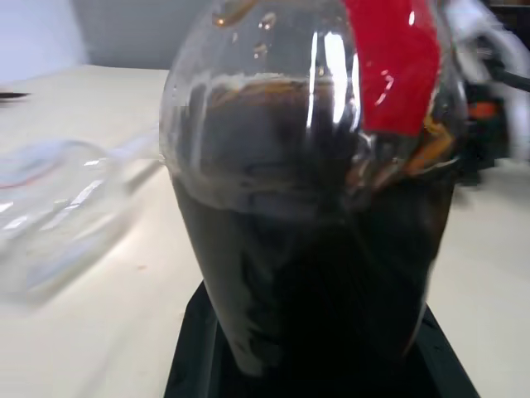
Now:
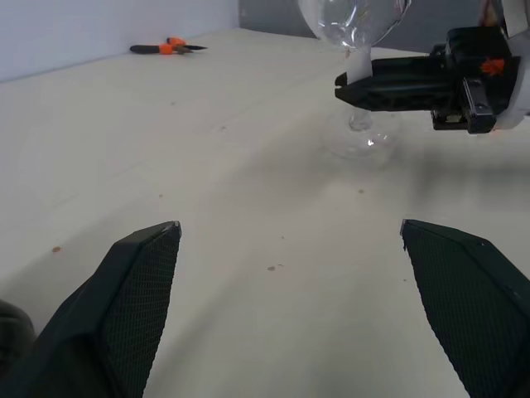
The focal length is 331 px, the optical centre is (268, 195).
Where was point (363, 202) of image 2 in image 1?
hidden
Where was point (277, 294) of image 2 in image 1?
out of view
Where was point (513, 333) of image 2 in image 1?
on the gripper
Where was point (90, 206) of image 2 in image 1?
out of view
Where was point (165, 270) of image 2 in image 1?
on the gripper
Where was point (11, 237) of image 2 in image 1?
out of view
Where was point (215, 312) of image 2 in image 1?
out of view
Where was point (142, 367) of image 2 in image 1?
on the gripper
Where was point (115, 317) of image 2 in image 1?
on the gripper
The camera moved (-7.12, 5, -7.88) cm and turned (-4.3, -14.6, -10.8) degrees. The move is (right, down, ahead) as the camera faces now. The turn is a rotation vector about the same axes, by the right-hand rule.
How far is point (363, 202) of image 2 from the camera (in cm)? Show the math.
In image 1: hidden, so can't triangulate
Estimated depth: about 26.5 cm
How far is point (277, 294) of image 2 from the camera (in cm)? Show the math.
In image 1: out of view, so can't triangulate
Estimated depth: about 19.7 cm
